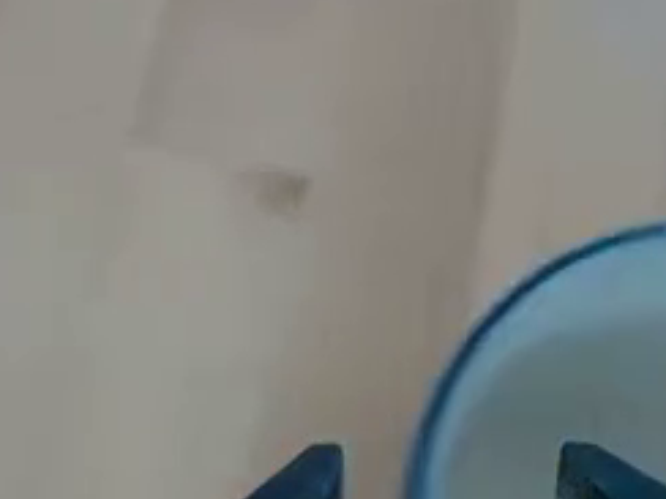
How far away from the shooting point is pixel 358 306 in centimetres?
22.3

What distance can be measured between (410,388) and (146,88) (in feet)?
0.347

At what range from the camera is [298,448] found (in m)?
0.212

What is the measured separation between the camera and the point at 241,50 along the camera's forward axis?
244 millimetres

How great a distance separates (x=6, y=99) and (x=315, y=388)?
112 mm

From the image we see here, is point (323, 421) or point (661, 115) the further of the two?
point (661, 115)

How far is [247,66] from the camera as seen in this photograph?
0.242 meters

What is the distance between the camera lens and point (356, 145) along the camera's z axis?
0.236 meters

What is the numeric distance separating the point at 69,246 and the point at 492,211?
0.356ft

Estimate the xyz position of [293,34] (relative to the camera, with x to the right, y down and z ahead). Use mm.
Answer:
(-10, -58, 246)

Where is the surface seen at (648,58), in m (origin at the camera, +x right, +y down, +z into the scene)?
(0.087, -0.052, 0.244)

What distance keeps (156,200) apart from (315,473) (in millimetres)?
149

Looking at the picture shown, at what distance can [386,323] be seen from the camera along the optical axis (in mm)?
221

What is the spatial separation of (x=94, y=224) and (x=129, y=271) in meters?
0.016

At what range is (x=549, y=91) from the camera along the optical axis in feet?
0.790

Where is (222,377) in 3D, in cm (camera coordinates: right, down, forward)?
(-2.7, 3.2, 21.7)

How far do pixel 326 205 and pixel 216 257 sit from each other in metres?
0.031

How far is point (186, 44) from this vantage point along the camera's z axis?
24.4 centimetres

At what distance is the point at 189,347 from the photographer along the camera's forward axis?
21.9 centimetres

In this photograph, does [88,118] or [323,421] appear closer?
[323,421]
